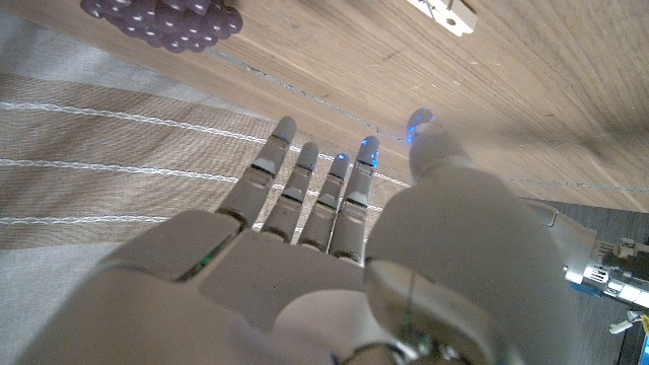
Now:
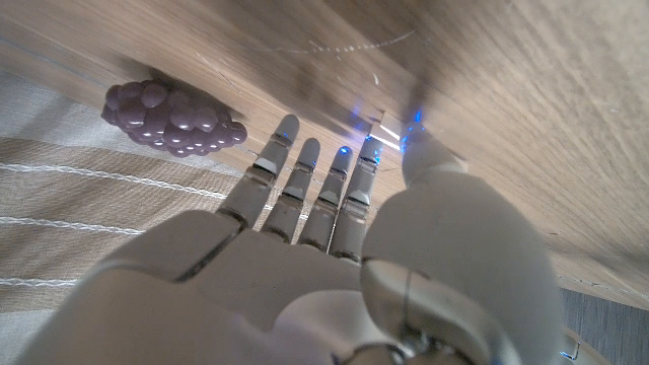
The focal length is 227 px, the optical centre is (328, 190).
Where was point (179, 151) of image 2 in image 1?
[174, 44]
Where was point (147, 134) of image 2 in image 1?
[137, 17]
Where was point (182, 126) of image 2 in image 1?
[173, 5]
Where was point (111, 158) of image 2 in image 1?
[95, 94]
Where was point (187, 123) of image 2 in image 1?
[177, 2]
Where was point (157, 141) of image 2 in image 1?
[149, 29]
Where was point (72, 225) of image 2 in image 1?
[72, 165]
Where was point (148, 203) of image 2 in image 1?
[144, 140]
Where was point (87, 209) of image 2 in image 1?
[83, 148]
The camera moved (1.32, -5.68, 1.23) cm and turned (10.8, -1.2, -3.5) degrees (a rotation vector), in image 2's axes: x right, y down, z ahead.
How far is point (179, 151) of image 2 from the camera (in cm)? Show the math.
Match in image 1: (174, 44)
Lens distortion: small, but non-square pixels can throw off triangulation
Depth ~ 22.1 cm
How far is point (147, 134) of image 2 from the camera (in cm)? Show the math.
Match in image 1: (137, 17)
Lens distortion: small, but non-square pixels can throw off triangulation
Depth ~ 19.7 cm
